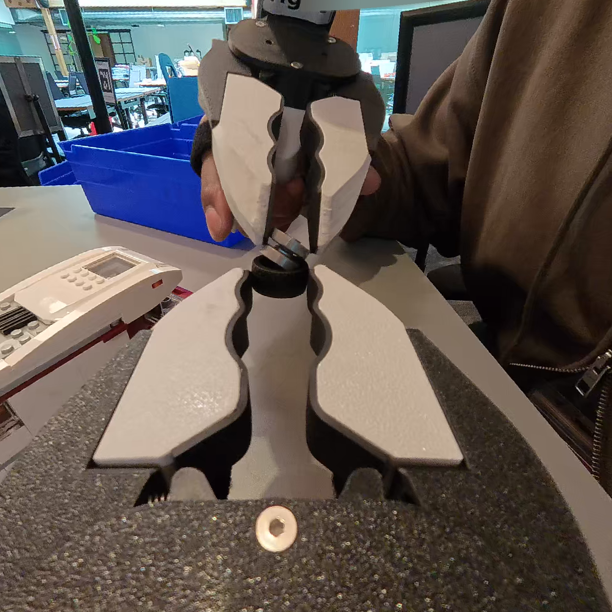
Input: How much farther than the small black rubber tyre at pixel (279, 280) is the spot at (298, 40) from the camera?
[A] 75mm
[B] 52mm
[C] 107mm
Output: [B] 52mm
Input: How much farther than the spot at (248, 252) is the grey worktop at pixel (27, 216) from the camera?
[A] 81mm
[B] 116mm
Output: [A] 81mm
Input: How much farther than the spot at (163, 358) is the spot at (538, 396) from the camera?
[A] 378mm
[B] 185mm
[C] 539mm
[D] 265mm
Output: [B] 185mm
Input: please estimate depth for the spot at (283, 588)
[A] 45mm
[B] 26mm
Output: [A] 45mm
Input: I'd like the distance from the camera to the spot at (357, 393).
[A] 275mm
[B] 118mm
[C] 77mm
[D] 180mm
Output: [C] 77mm
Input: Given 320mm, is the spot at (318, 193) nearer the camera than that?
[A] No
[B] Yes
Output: [B] Yes
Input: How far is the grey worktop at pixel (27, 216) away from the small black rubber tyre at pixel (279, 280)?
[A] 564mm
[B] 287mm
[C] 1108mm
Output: [A] 564mm
